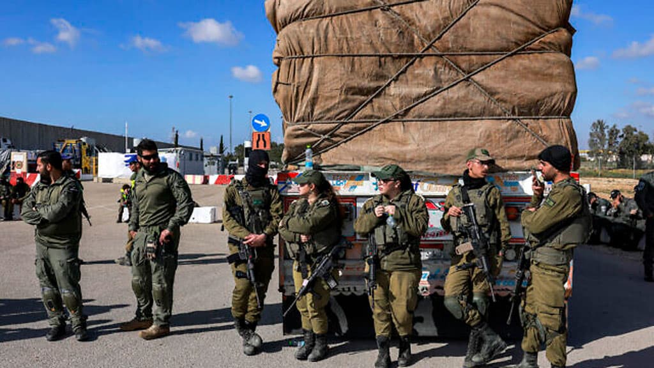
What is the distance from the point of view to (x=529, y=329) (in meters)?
4.06

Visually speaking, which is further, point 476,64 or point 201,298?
point 201,298

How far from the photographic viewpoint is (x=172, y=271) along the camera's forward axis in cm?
513

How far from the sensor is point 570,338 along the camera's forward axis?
516 cm

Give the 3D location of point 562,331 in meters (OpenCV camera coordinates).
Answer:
(1.84, 1.15, 3.84)

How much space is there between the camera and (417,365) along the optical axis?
14.4 feet

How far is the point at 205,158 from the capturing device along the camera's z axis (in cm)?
4353

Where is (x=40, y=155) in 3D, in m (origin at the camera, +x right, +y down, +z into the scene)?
(-2.92, -0.29, 5.02)

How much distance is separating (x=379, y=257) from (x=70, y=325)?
3614 millimetres

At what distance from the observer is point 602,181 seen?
40.0 m

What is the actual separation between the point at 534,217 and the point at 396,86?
6.46 ft

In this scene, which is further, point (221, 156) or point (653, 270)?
point (221, 156)

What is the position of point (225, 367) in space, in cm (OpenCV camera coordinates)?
(-89, 160, 431)

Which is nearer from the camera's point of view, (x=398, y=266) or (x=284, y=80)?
(x=398, y=266)

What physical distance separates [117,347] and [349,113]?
3.27 meters

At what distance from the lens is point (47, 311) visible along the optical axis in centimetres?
507

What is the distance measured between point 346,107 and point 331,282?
1.84 m

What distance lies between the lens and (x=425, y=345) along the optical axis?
16.1 ft

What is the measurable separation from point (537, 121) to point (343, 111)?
6.43 ft

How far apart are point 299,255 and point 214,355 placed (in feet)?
4.07

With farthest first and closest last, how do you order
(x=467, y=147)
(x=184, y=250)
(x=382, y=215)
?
1. (x=184, y=250)
2. (x=467, y=147)
3. (x=382, y=215)

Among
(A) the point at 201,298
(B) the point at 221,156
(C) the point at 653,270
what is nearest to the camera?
(A) the point at 201,298

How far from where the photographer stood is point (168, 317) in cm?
514
